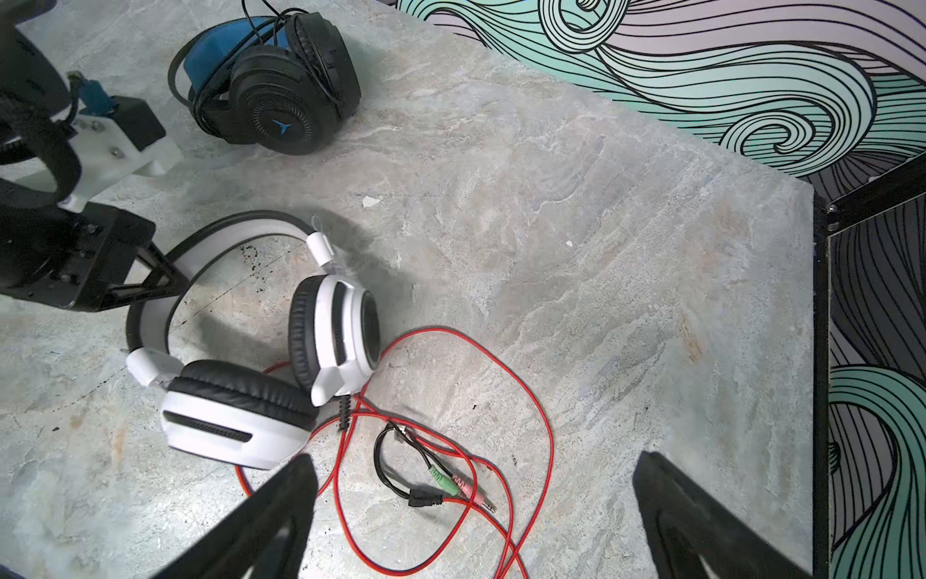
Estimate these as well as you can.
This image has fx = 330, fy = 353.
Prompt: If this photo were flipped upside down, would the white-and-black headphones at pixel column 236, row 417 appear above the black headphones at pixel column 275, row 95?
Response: yes

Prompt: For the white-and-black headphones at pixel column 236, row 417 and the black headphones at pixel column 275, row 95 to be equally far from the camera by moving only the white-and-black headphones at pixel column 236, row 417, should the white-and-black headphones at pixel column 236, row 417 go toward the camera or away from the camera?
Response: away from the camera

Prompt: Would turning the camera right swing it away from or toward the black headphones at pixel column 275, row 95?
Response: away from

